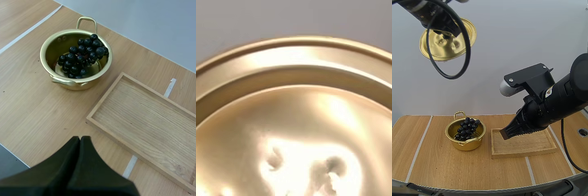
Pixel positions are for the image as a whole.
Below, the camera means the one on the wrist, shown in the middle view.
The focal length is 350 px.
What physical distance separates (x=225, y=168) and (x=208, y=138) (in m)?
0.015

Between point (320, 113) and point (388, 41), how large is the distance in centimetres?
29.7

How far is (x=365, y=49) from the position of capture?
13.1 cm

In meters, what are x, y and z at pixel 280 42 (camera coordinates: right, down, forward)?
(-0.005, -0.021, 0.140)

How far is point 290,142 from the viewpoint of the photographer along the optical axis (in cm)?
14.0

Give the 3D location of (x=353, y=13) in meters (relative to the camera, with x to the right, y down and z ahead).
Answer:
(0.064, -0.088, 0.377)

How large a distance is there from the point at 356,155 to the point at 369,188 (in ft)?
0.045

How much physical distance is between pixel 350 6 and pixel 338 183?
0.272m

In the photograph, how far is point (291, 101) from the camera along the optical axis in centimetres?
14.4

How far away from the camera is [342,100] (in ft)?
0.463

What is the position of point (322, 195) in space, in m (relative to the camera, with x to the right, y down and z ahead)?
(0.011, 0.038, 0.134)

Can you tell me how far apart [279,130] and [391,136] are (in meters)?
0.045

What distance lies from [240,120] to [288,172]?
1.14 inches

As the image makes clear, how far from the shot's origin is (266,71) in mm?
140

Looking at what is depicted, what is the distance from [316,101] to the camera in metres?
0.142

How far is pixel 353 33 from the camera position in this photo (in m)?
0.387

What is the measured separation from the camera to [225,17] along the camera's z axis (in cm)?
32.6

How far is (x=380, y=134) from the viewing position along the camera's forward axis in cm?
13.6
